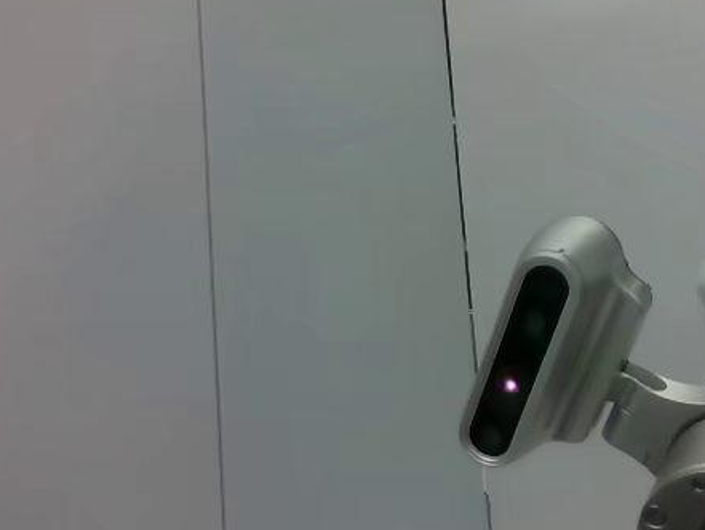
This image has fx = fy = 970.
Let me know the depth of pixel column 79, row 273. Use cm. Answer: 57.1
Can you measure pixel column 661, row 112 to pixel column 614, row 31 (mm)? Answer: 85
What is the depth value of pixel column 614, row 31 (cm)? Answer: 87.9
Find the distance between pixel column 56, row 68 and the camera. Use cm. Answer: 58.2
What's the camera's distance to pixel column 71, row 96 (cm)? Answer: 58.7
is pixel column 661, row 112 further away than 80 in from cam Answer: No
